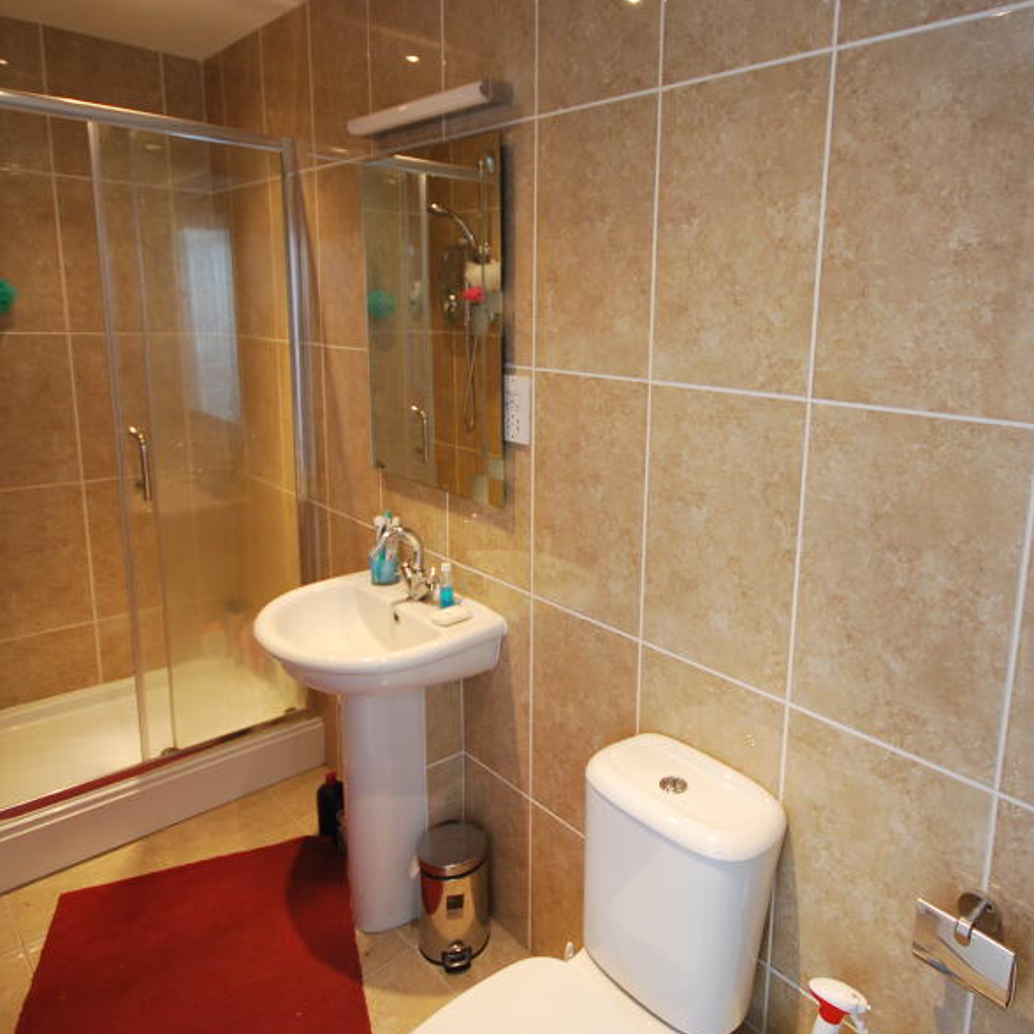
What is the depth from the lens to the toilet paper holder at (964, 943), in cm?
105.3
